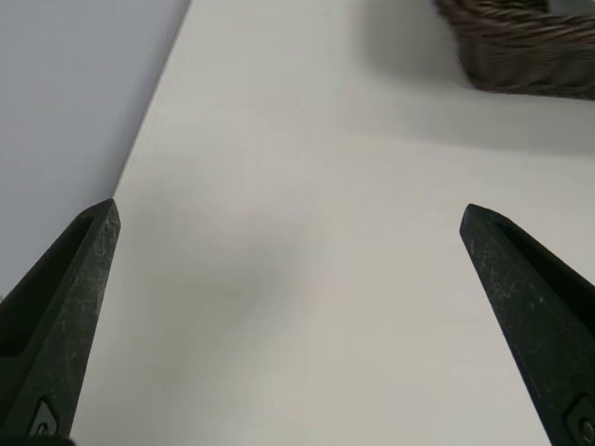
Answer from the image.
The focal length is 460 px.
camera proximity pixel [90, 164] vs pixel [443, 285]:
Pixel [443, 285]
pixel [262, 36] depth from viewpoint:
416 millimeters
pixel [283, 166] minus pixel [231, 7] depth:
-77 millimeters
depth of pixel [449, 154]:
345 millimeters
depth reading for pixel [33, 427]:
68 millimeters
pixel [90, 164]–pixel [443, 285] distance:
281 millimeters
